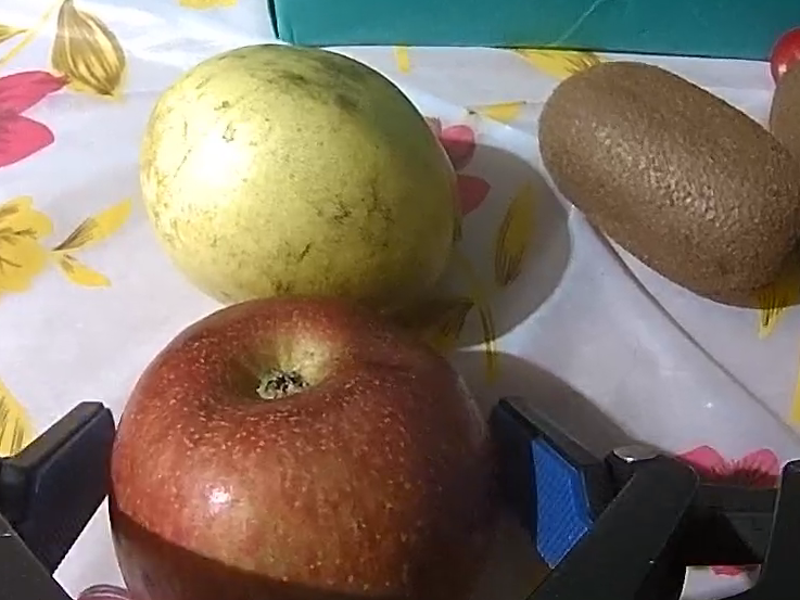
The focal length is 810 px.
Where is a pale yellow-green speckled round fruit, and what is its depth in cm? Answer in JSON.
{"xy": [295, 171], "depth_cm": 14.1}
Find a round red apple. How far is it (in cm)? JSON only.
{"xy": [301, 470], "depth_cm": 9.7}
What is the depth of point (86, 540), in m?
0.152
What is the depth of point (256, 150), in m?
0.142
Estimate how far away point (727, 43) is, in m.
0.226
